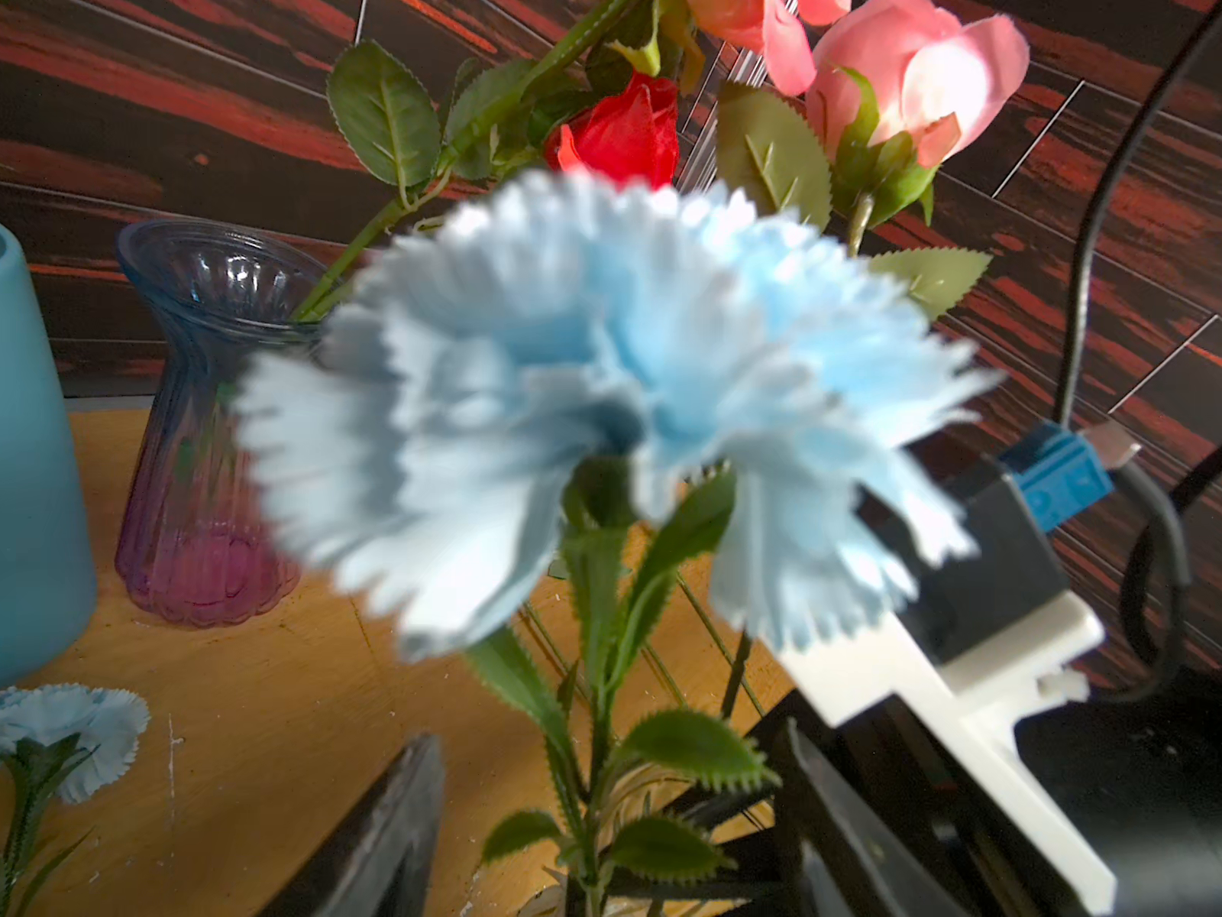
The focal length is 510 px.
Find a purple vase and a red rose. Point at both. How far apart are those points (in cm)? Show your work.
Purple vase: at (224, 284), depth ≈ 27.5 cm
Red rose: at (621, 141), depth ≈ 16.9 cm
Offset across the image ≈ 20.8 cm
Depth offset = 27.5 - 16.9 = 10.6 cm
Straight-line distance = √(offset across the image² + depth offset²) = √(20.8² + 10.6²) = 23.3 cm
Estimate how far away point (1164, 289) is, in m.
0.50
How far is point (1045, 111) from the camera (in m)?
0.53
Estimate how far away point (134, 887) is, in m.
0.24
